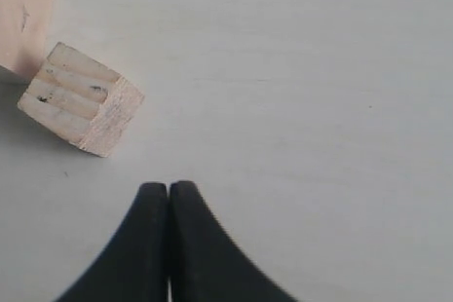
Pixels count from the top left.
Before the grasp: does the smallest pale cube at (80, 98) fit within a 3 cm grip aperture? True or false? False.
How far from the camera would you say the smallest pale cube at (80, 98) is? 11 in.
